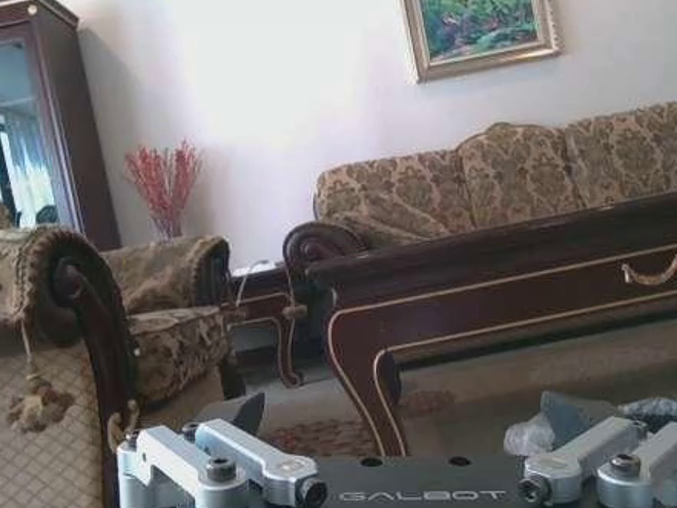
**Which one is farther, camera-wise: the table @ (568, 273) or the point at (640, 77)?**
The point at (640, 77) lies farther out.

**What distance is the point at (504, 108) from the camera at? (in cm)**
The point at (504, 108) sits about 326.9 cm away.

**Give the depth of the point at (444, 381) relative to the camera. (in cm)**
Roughly 211.1 cm from the viewpoint.

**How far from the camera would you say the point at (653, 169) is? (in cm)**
Approximately 286.0 cm.

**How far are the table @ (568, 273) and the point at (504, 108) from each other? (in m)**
2.293 m

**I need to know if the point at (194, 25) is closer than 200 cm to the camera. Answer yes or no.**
no

